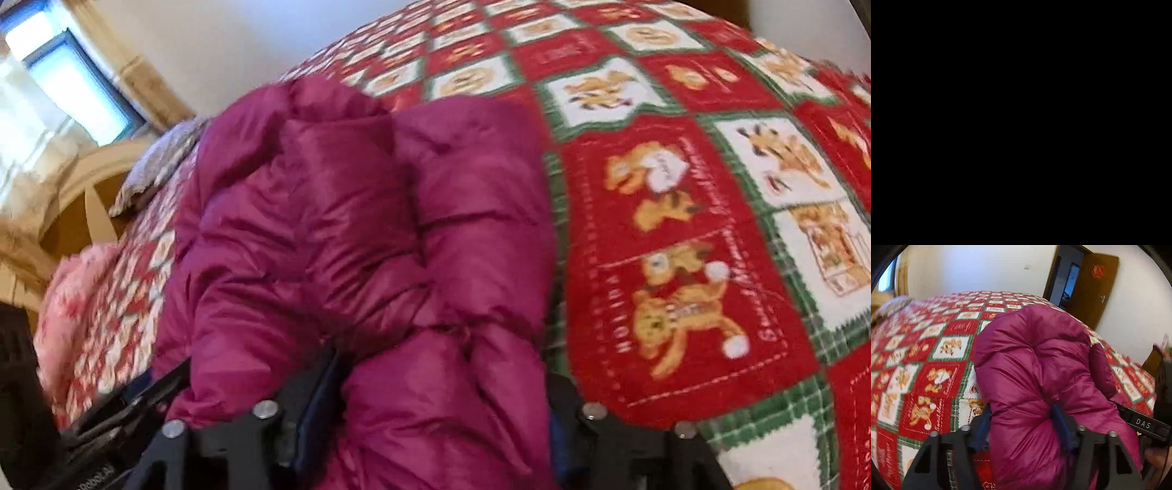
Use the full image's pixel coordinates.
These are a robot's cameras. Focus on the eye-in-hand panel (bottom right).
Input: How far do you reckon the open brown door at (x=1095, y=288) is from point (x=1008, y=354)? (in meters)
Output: Roughly 2.502 m in a straight line.
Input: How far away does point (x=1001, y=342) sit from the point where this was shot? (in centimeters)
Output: Looks like 12.5 cm.
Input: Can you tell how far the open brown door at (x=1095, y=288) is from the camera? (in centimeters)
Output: I'd estimate 141.4 cm.
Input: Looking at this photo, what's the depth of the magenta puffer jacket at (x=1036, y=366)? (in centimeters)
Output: It's roughly 12.3 cm from the lens.
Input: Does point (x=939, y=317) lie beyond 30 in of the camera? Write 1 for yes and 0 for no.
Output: 0
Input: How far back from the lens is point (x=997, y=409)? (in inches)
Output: 3.8 in from the camera.
